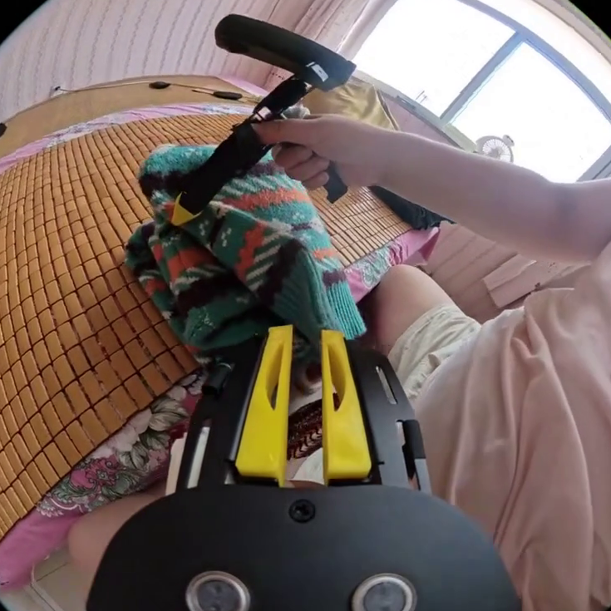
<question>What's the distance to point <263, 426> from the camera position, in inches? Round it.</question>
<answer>Approximately 3 inches.</answer>
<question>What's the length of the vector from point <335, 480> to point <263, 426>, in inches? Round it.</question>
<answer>Approximately 1 inch.</answer>
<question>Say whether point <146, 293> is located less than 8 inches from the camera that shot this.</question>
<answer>No.</answer>
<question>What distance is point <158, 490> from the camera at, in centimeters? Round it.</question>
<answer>Approximately 25 centimeters.</answer>
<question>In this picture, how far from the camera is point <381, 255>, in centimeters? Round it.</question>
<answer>Approximately 66 centimeters.</answer>
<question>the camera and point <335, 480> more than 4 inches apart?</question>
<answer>No.</answer>
